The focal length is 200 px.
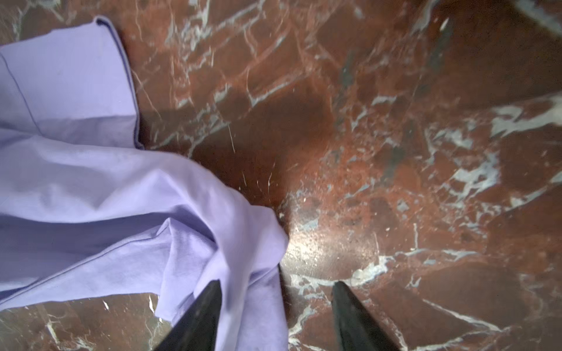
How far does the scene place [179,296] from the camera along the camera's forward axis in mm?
163

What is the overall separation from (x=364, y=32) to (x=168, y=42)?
0.15 m

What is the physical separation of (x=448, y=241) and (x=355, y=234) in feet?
0.21

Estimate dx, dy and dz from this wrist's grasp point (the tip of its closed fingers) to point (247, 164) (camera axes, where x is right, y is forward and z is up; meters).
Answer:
(-0.021, 0.073, 0.060)

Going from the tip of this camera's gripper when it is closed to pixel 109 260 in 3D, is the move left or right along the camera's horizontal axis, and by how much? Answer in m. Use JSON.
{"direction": "left", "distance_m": 0.133}

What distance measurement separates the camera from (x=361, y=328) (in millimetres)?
65

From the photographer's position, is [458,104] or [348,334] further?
[458,104]

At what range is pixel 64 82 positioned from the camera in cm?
18.5

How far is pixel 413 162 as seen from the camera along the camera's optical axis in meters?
0.14

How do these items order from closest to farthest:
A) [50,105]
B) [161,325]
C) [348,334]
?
[348,334]
[50,105]
[161,325]

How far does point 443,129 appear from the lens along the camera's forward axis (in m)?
0.13

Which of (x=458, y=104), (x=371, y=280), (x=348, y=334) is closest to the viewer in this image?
(x=348, y=334)

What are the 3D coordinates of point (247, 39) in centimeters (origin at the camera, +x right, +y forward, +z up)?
(-1.9, 14.5, 9.4)

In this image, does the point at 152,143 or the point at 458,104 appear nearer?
the point at 458,104

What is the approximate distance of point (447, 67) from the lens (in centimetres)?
12.3

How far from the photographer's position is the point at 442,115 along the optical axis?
0.425 feet

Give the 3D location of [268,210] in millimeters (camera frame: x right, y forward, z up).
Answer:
(-4, 163, -26)

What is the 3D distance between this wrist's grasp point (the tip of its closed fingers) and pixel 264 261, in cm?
6.5

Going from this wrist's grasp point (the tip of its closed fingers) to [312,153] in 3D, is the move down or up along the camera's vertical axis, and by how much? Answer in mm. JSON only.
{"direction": "up", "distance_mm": 67}

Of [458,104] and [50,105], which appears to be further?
[50,105]

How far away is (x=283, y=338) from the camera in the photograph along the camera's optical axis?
17.0cm

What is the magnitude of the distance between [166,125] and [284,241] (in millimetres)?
140

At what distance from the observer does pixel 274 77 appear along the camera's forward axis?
0.15 m

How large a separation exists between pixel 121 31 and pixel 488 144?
28.5 centimetres

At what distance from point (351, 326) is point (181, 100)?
180mm

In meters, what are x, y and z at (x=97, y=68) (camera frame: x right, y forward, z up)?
(-0.154, 0.172, 0.089)

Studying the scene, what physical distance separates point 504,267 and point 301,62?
200mm
